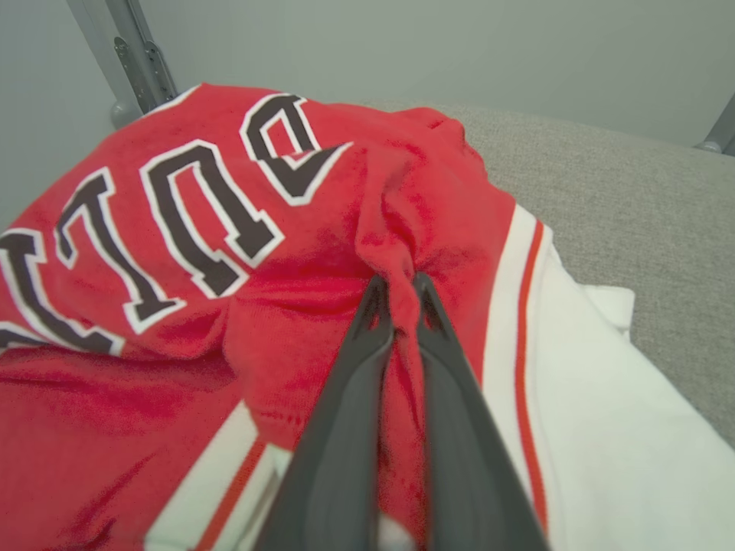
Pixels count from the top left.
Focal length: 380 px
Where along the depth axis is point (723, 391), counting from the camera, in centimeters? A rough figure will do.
Roughly 12 centimeters from the viewpoint.
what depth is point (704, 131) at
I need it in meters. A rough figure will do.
Around 0.46 meters.
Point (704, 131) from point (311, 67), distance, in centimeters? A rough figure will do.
59 centimeters
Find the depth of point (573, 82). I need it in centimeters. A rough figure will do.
Estimated at 48 centimeters.
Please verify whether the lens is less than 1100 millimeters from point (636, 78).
Yes.
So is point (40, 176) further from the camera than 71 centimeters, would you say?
No.
